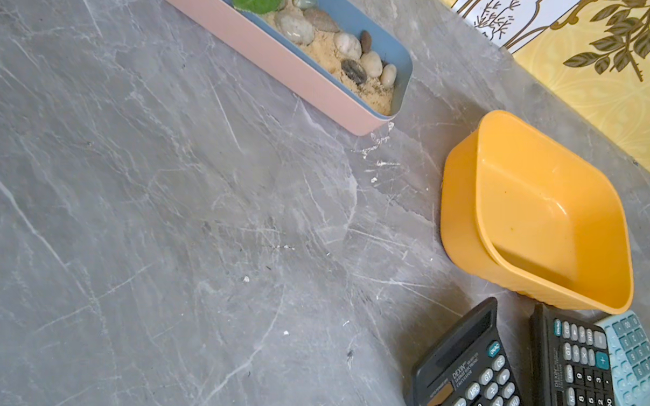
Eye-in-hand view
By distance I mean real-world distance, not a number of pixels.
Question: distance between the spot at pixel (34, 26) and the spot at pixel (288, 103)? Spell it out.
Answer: seven inches

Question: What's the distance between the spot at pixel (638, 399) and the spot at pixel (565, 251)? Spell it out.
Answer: seven inches

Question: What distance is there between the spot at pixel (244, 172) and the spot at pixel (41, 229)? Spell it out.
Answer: six inches

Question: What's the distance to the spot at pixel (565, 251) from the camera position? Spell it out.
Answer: eighteen inches

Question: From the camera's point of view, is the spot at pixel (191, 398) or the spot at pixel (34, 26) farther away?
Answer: the spot at pixel (34, 26)

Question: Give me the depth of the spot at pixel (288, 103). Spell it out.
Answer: fourteen inches

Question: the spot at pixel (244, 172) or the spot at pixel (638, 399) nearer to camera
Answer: the spot at pixel (244, 172)

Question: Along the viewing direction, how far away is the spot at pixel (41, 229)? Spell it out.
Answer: nine inches

